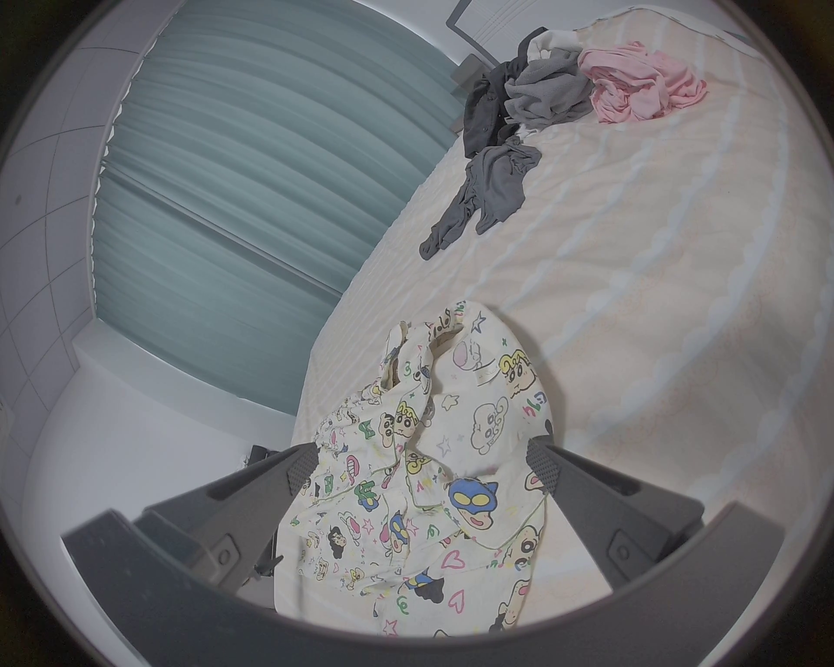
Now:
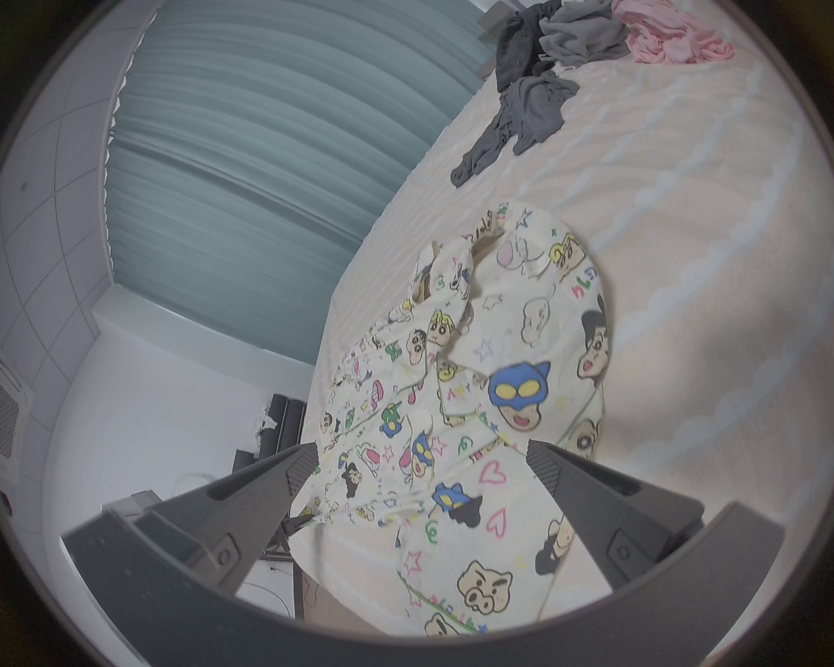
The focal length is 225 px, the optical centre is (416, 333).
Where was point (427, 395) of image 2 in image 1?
[399, 482]
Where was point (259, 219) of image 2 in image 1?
[240, 269]
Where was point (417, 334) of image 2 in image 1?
[388, 418]
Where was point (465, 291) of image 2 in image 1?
[426, 386]
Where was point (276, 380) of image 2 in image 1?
[255, 431]
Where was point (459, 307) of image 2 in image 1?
[422, 401]
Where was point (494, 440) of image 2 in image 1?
[457, 531]
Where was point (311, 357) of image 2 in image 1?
[291, 408]
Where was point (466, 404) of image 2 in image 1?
[433, 495]
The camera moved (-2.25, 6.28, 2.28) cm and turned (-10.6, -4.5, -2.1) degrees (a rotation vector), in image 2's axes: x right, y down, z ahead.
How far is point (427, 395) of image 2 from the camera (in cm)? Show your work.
Match in image 1: (399, 482)
Lens distortion: too large to triangulate
Estimated depth ~ 26.1 cm
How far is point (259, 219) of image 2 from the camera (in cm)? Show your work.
Match in image 1: (240, 269)
Lens distortion: too large to triangulate
Estimated depth ~ 125.6 cm
